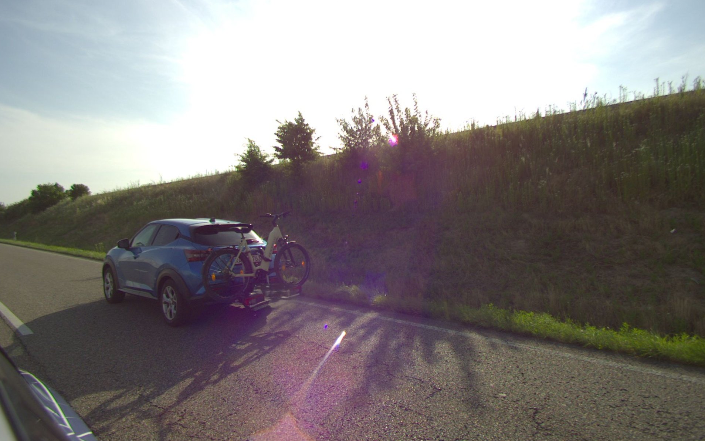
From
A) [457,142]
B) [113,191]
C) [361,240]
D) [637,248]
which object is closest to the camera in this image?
[361,240]

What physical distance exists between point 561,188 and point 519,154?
301cm

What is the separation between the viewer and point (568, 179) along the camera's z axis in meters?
9.65

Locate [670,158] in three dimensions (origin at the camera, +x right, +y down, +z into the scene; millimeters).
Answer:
(7230, -1378, 8509)

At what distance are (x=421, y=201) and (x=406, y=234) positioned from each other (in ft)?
5.90

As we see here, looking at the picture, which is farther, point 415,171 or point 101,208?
point 101,208

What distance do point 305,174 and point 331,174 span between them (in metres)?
1.43

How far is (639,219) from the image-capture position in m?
7.73

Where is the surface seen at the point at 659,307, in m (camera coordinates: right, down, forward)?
(4.79, 1.32, 5.84)

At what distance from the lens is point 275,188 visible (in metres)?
19.5

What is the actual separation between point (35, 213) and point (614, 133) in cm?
7041

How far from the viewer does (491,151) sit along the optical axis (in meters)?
12.5

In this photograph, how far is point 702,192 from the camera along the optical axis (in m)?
7.65

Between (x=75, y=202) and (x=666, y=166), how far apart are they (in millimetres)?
62228

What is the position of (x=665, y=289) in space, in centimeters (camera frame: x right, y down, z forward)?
(515, 110, 615)

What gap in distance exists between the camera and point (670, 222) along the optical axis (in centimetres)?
730

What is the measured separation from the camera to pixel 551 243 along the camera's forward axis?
324 inches

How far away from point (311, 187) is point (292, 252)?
1382 centimetres

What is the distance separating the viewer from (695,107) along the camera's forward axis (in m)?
9.91

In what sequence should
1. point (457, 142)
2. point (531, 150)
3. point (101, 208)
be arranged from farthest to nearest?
point (101, 208) → point (457, 142) → point (531, 150)

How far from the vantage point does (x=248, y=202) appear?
18697mm

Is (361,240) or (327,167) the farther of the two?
(327,167)

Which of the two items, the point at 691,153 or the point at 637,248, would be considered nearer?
the point at 637,248
